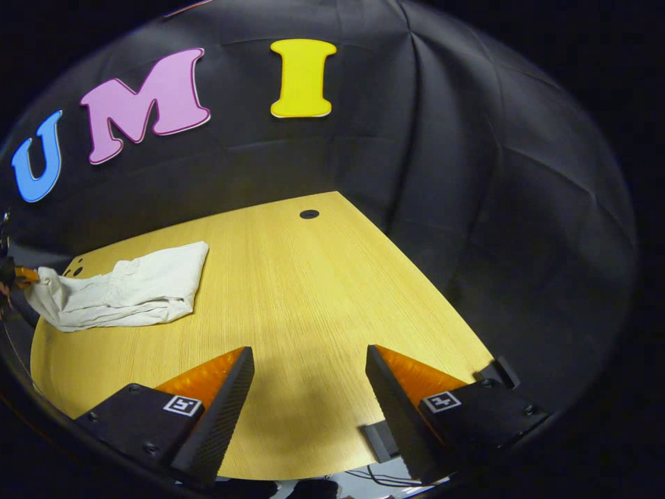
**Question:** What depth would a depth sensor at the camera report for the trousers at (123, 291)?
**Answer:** 0.332 m.

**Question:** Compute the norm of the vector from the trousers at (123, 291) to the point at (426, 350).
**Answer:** Close to 0.620 m.

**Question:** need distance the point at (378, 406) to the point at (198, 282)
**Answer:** approx 0.404 m

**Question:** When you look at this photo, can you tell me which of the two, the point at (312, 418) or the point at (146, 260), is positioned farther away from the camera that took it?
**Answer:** I'd go with the point at (146, 260).

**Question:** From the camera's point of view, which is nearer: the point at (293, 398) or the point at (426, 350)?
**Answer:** The point at (293, 398) is in front.

